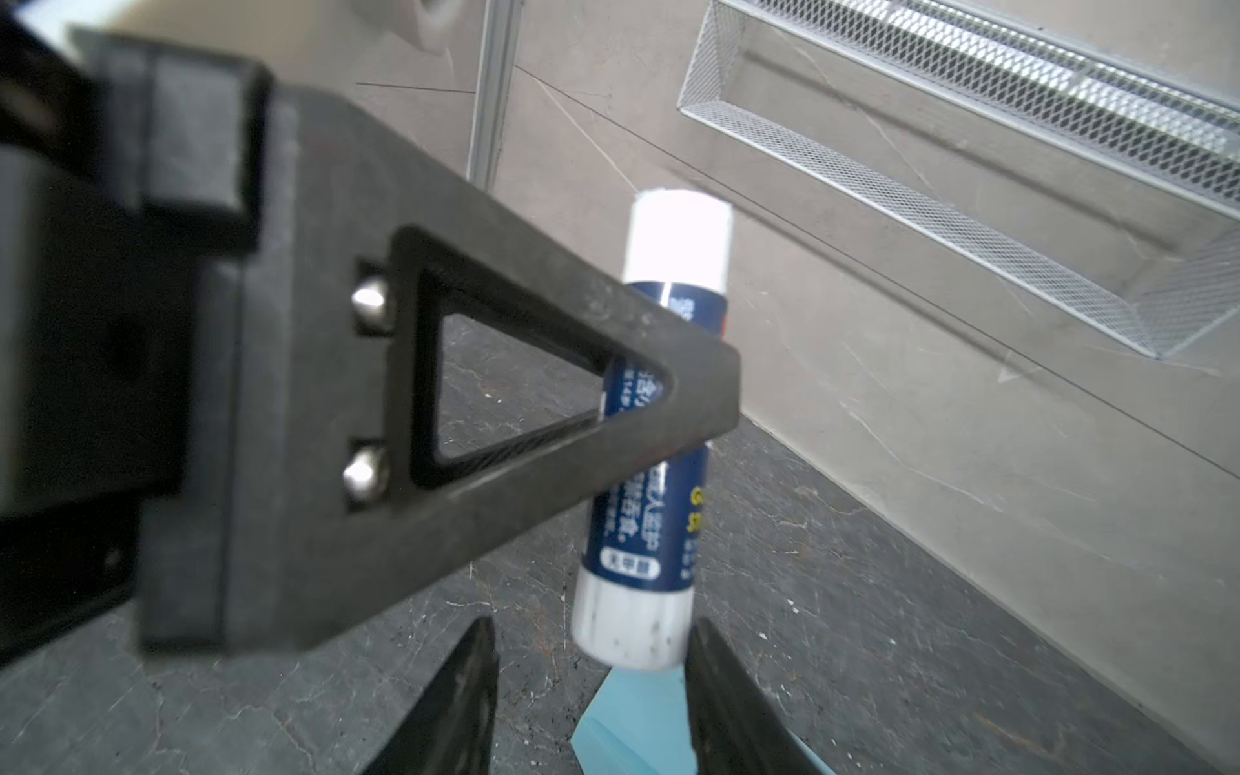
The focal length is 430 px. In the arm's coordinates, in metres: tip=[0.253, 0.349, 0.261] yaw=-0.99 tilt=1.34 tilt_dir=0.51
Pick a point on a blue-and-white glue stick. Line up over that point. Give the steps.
Blue-and-white glue stick: at (639, 560)
Where the gripper would land: (588, 635)
Gap right in the picture ≈ 0.004 m
Gap up in the picture ≈ 0.006 m
Picture right, in the arm's axes = (cos(yaw), sin(yaw)) = (cos(-0.99), sin(-0.99)) = (0.549, -0.836)
Picture up, in the arm's axes = (-sin(yaw), cos(yaw)) = (0.836, 0.549)
Move = gap right × picture right + gap up × picture up = 0.004 × (0.549, -0.836) + 0.006 × (0.836, 0.549) = (0.007, 0.000) m
New position = tip + move = (0.253, 0.349) + (0.007, 0.000) = (0.260, 0.349) m
Distance to move = √(0.007² + 0.000²) = 0.007 m
Lined up already (within 0.02 m)? 0.007 < 0.02, so yes
